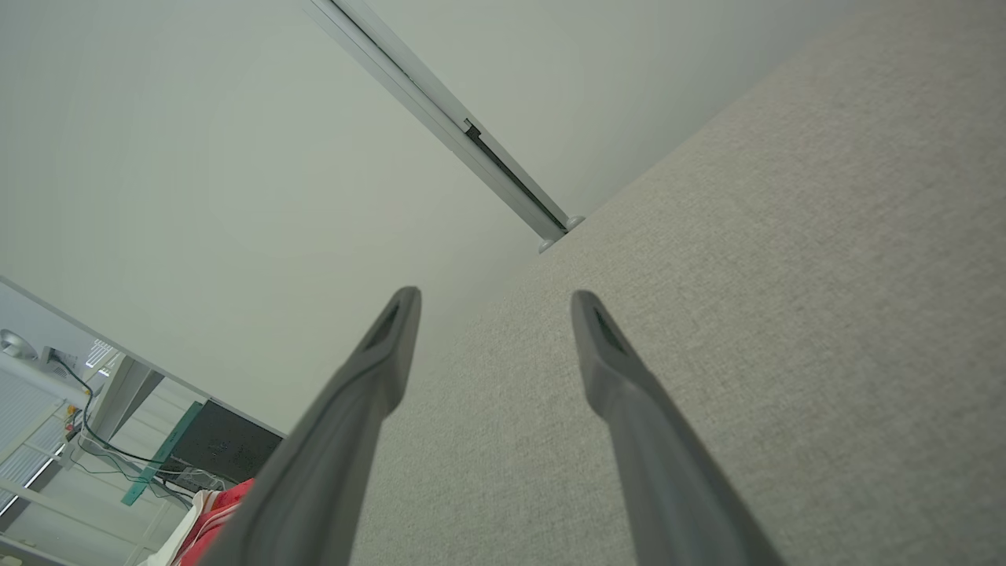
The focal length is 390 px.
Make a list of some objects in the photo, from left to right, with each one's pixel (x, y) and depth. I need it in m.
1. green strip: [139, 486], 1.560 m
2. white partition panel: [219, 192], 0.711 m
3. white partition panel: [586, 96], 0.600 m

